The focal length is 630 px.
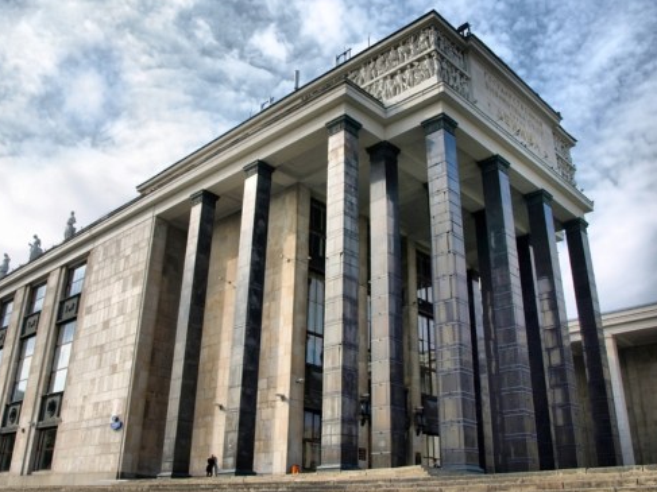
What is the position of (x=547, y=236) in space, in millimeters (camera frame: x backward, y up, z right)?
(-28176, 426, 9730)

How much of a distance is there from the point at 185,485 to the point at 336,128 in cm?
1355

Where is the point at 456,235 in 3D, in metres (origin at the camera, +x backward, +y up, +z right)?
(-22.05, 0.38, 4.47)

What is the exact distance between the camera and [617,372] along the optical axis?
3886cm

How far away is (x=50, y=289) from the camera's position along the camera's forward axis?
125ft

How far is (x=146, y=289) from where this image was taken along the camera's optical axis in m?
30.8

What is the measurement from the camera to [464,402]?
1967 cm

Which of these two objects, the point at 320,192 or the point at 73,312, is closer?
the point at 320,192

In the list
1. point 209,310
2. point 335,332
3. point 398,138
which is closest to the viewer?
point 335,332

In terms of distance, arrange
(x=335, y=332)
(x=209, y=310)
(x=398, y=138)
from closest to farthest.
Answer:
(x=335, y=332) < (x=398, y=138) < (x=209, y=310)

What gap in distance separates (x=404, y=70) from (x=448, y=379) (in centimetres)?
1275

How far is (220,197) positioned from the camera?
1202 inches

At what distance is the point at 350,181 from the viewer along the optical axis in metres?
23.1

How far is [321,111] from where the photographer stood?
80.4 feet

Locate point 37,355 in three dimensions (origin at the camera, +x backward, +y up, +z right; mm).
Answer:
(-36520, -6345, -16937)

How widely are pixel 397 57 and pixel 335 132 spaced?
5.03m

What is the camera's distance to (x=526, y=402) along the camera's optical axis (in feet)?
70.2

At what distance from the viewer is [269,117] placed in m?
29.8

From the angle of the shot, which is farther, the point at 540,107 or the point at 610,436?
the point at 540,107

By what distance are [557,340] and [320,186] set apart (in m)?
12.3

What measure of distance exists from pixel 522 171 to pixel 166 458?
19.2 m

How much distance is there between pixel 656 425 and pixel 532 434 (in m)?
26.5

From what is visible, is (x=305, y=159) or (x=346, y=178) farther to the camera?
(x=305, y=159)
